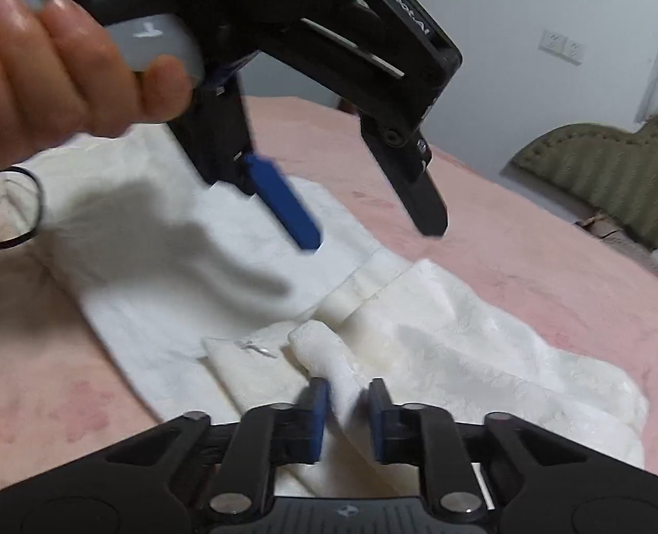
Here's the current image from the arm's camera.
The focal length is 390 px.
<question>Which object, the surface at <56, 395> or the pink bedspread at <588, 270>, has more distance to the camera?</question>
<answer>pink bedspread at <588, 270></answer>
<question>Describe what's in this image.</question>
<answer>A wrist or gripper camera view shows black jaws pinching white fabric on a pink-covered bed, while a hand holds a second black gripper with a blue tip above it.</answer>
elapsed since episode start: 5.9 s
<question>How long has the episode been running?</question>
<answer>5.9 s</answer>
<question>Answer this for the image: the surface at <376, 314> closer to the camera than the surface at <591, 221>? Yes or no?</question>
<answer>Yes</answer>
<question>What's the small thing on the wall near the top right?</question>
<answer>It's a white double wall plate, likely a switch or socket.</answer>
